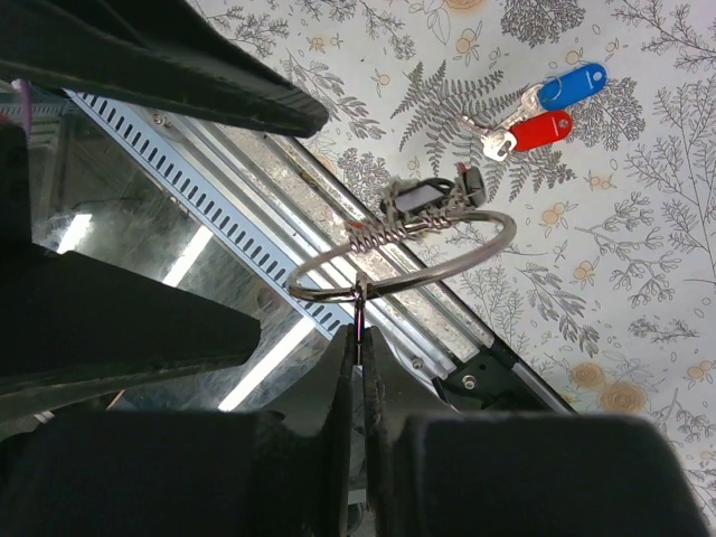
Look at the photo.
How wide is the blue key at (585, 81), so I know how far to open the claw?
A: 2.2 cm B: 4.3 cm
Answer:
A: 2.2 cm
the red key at (550, 128), width
A: 8.4 cm B: 16.3 cm C: 4.3 cm D: 2.2 cm
Answer:
D: 2.2 cm
i need the depth for the blue key at (585, 81)
A: 8.6 cm B: 32.1 cm C: 16.6 cm
Answer:
B: 32.1 cm
